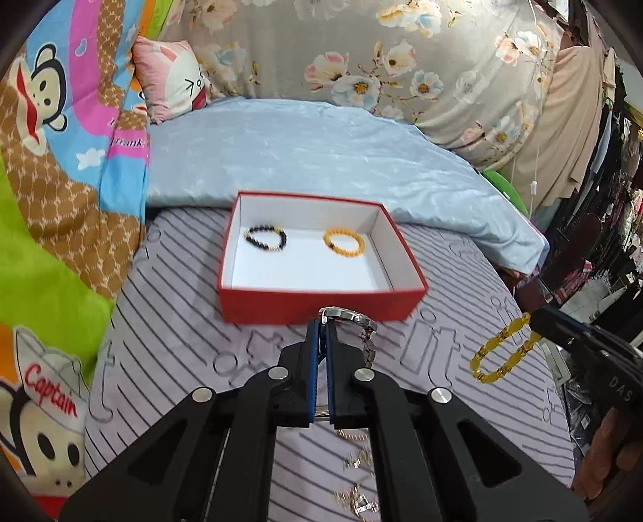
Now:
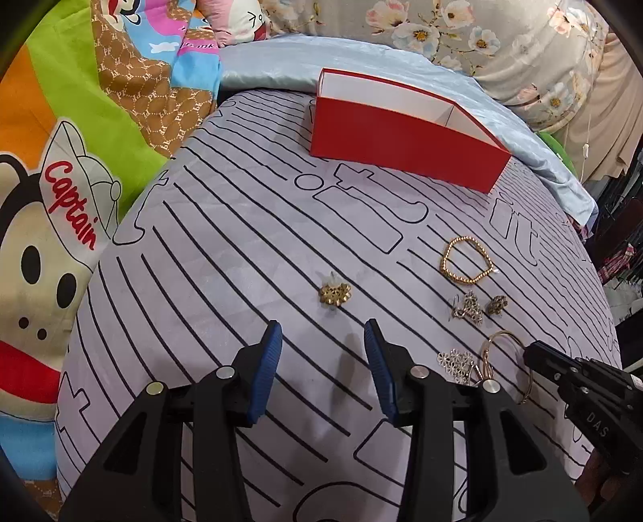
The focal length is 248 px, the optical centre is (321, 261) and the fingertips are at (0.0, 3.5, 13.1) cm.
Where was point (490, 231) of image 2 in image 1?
[399, 373]
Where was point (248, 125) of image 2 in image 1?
[169, 278]
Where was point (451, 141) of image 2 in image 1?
[360, 298]
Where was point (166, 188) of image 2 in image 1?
[116, 369]
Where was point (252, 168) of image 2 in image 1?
[176, 349]
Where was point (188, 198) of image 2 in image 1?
[134, 384]
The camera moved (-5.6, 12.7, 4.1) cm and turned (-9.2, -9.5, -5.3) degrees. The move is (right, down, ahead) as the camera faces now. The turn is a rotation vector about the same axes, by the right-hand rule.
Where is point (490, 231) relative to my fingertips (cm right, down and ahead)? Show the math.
Match in image 1: (399, 373)
Lens distortion: too large to triangulate
Depth: about 21.3 cm
Right of the camera: about 17.6 cm
Down from the camera: about -3.0 cm
From the fingertips = (right, down, depth) - fingertips = (17.6, -3.0, 21.3) - (0.0, 3.5, 13.1) = (17.6, -6.5, 8.2) cm
Between the fingers? no
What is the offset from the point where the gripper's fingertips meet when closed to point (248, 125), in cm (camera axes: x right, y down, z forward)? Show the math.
Match in image 1: (169, 278)
Lens distortion: too large to triangulate
Depth: about 26.2 cm
Right of the camera: about -9.1 cm
Down from the camera: about -16.7 cm
From the fingertips = (right, down, depth) - fingertips = (-9.1, -16.7, 26.2) - (0.0, 3.5, 13.1) = (-9.1, -20.2, 13.1) cm
Between the fingers? no
